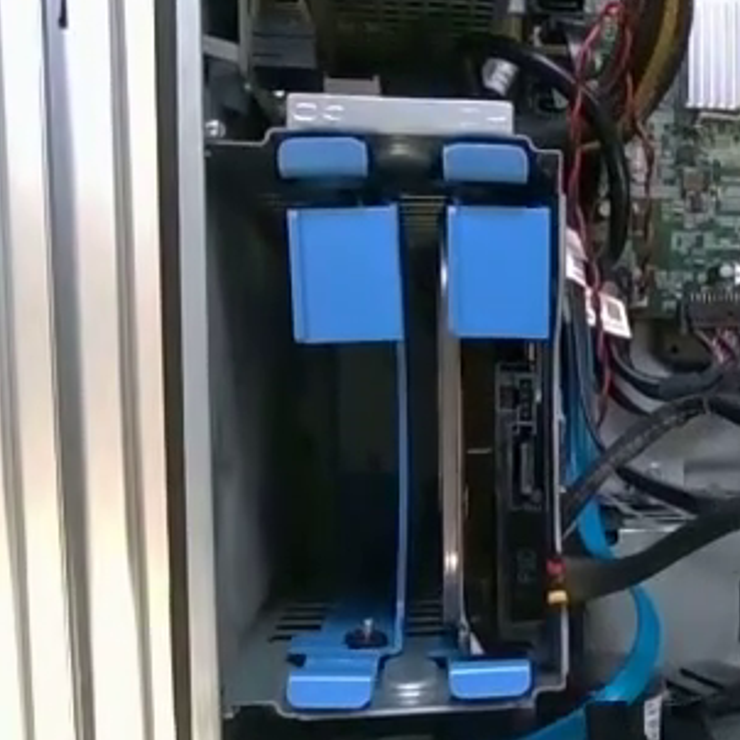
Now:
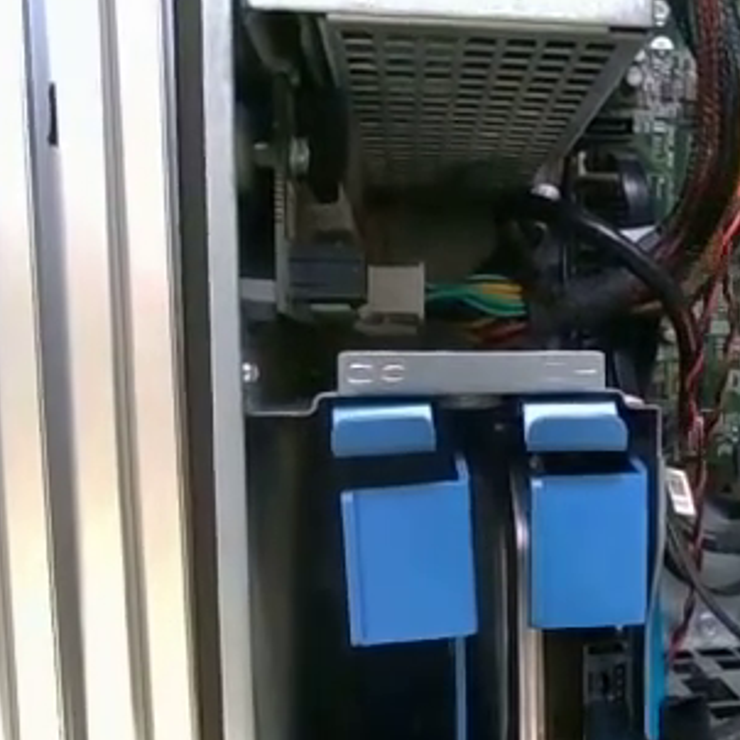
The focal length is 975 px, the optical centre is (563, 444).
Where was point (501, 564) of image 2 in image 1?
[427, 294]
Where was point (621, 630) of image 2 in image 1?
[530, 349]
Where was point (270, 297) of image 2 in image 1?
[233, 58]
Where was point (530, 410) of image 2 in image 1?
[447, 148]
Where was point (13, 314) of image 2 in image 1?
[25, 172]
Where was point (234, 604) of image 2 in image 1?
[193, 284]
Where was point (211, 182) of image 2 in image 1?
out of view
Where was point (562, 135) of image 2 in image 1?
out of view
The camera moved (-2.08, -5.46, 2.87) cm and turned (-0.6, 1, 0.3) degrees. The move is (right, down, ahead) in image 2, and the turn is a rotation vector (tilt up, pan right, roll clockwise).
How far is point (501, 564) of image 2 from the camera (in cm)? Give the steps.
In image 1: (427, 294)
Lens distortion: small
Without the rotation = (427, 294) rotated by (0.6, -1, -0.3) degrees = (409, 284)
Parallax in y = 284 - 564 = -280 px
Pixels from centre = 284 - 444 = -160 px
Depth = (focal length × move down - pixels from centre × move ahead) / parallax = (975 × (-5.46) - (-160) × 2.87) / (-280) = (-5323.5 - (-459.2)) / (-280) = -4864.3 / (-280) = 17.4 cm
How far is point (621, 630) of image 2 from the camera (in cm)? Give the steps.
In image 1: (530, 349)
Lens distortion: small
Without the rotation = (530, 349) rotated by (0.6, -1, -0.3) degrees = (512, 339)
Parallax in y = 339 - 630 = -291 px
Pixels from centre = 339 - 444 = -105 px
Depth = (focal length × move down - pixels from centre × move ahead) / parallax = (975 × (-5.46) - (-105) × 2.87) / (-291) = (-5323.5 - (-301.35)) / (-291) = -5022.15 / (-291) = 17.3 cm
